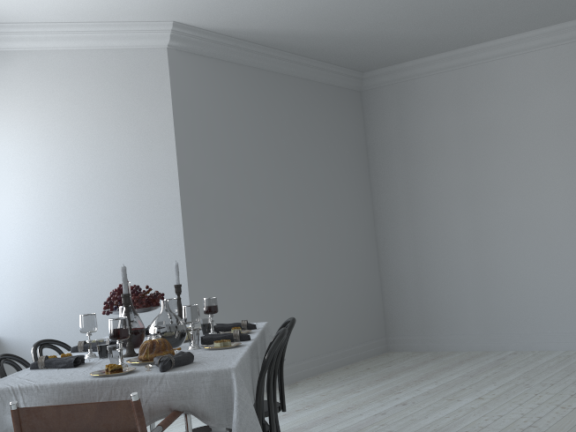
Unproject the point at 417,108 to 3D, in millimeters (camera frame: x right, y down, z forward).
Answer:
(1508, -1249, 9137)

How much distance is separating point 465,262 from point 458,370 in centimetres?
164

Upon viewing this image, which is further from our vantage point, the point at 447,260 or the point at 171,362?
the point at 447,260

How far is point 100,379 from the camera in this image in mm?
3012

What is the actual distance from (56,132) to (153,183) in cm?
91

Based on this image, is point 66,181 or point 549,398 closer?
point 549,398

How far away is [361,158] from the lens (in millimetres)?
9395

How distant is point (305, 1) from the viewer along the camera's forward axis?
6.51 m

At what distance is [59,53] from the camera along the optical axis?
21.4ft

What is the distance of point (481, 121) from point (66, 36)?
4.59 meters

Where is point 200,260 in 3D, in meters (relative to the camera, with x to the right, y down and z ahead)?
(-0.77, 0.39, 6.85)

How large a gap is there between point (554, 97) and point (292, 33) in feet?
9.52

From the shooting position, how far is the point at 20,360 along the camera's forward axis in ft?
12.8

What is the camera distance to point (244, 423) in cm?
293

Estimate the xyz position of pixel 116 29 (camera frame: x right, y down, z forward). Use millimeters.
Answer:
(-1449, -1579, 6561)

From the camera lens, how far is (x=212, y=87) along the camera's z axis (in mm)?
7232

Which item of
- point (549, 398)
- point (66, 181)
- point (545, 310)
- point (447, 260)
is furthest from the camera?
point (447, 260)

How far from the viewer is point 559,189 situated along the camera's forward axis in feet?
27.0

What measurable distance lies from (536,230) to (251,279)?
316 centimetres

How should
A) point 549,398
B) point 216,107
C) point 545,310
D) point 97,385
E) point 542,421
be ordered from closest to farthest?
point 97,385
point 542,421
point 549,398
point 216,107
point 545,310

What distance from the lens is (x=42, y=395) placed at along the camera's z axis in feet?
9.86

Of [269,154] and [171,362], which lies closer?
[171,362]

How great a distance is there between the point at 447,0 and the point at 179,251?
3.22 metres
